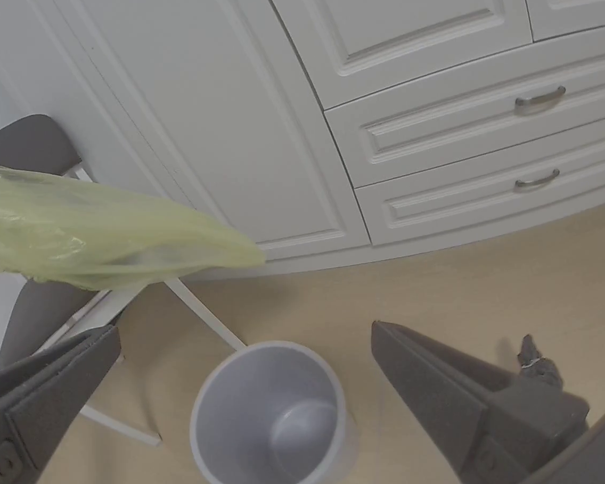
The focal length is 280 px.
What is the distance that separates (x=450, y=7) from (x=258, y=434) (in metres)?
0.81

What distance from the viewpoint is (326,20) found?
349mm

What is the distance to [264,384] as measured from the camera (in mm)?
486

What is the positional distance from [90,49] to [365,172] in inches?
25.32

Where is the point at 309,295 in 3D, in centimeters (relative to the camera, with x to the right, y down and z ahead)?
(2.1, 14.7, 77.9)

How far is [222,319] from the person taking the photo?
2.697 feet

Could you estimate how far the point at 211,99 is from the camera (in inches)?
18.22

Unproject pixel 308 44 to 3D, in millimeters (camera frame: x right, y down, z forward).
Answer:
(23, -314, 380)

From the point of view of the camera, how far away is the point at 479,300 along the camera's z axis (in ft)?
1.92

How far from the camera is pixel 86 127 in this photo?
0.52m

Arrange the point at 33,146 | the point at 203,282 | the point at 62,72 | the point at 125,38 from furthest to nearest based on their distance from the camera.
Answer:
the point at 203,282 → the point at 33,146 → the point at 62,72 → the point at 125,38

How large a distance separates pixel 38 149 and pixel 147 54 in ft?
1.38

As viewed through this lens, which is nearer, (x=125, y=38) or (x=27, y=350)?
(x=27, y=350)

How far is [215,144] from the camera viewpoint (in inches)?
21.12

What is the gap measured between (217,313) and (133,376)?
1.144ft

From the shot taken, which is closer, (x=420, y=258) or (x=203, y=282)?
(x=420, y=258)

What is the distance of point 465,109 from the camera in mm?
429

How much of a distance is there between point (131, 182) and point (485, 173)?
852 mm

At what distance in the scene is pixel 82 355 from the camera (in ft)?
0.20

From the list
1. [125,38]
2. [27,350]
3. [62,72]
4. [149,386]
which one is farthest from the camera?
[149,386]

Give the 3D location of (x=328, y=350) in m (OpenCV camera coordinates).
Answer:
(0.065, 0.251, 0.647)

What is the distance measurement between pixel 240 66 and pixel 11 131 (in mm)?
637

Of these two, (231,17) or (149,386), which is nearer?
(231,17)
